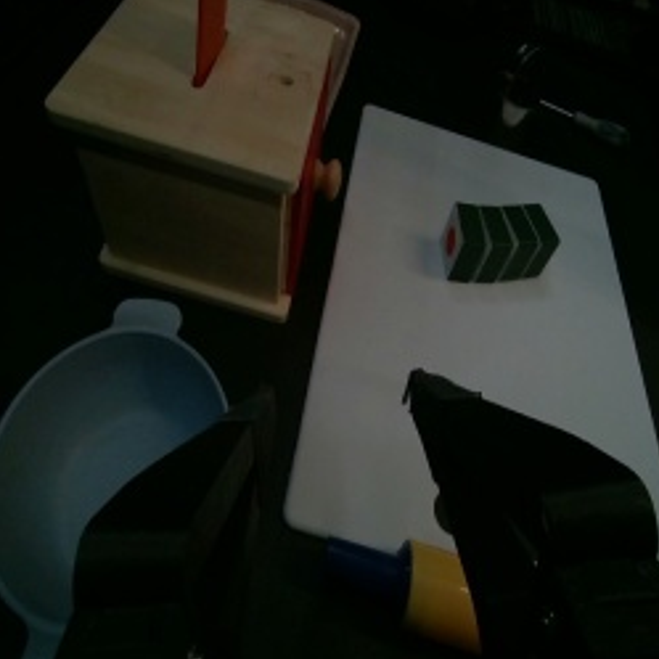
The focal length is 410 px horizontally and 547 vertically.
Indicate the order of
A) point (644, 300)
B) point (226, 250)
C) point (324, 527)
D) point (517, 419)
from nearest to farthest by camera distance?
point (517, 419)
point (324, 527)
point (226, 250)
point (644, 300)

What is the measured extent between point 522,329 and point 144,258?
32.1 cm

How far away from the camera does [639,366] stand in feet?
1.16

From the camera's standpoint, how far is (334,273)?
1.171 feet

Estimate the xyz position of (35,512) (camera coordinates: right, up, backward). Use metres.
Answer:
(-0.168, -0.079, -0.232)

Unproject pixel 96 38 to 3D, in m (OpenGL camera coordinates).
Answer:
(-0.164, 0.153, -0.287)

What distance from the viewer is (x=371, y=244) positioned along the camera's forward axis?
37.9 cm

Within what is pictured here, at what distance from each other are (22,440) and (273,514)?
0.485ft

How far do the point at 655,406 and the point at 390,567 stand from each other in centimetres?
26.7

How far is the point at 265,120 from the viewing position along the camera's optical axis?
0.28 meters

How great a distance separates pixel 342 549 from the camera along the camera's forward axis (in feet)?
0.79

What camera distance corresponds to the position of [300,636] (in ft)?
0.76

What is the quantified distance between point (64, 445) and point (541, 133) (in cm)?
55.1

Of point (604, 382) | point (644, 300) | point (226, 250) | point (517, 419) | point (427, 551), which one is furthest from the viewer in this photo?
point (644, 300)

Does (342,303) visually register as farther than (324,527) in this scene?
Yes

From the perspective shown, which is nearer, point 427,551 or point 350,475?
point 427,551

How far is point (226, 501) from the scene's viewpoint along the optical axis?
0.09 m

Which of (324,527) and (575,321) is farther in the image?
(575,321)

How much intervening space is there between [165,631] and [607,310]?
0.43 metres

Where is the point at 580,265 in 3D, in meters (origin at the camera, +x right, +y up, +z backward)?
(0.252, 0.048, -0.403)

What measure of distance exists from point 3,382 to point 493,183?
1.505 feet

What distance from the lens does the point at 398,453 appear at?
29.0cm

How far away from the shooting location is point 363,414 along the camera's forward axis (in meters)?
0.30
